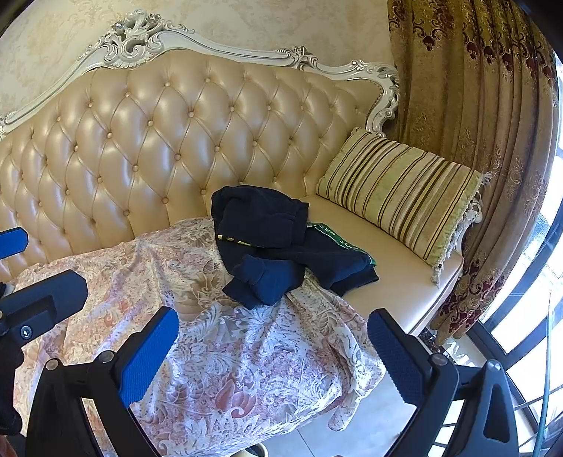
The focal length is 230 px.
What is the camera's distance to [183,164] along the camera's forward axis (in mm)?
653

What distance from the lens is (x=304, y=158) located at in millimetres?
828

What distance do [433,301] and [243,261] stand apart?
444mm

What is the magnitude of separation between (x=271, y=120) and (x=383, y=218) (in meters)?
0.485

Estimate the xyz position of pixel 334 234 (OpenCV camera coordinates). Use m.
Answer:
(0.139, 0.015, 0.589)

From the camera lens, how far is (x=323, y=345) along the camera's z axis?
354 mm

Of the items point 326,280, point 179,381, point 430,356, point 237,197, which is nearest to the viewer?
point 430,356

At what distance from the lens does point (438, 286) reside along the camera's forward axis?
459mm

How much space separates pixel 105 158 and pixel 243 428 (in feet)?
2.441

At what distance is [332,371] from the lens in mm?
313

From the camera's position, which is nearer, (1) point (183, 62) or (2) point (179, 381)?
(2) point (179, 381)

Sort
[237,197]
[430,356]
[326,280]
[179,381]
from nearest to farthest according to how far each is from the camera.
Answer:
[430,356] < [179,381] < [326,280] < [237,197]

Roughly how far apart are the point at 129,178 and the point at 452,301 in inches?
49.15

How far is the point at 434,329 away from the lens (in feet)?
2.548

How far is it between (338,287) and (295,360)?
6.99 inches

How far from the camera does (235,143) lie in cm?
70.2

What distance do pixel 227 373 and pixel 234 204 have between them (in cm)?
41.8

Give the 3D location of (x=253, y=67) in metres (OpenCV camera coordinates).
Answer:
(-0.093, -0.586, 0.678)

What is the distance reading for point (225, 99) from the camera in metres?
0.637

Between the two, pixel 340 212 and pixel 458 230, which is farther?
pixel 340 212

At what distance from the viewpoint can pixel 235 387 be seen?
0.274m

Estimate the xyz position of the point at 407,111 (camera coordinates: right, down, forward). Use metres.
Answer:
(0.559, -0.524, 0.805)

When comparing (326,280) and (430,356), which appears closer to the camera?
(430,356)
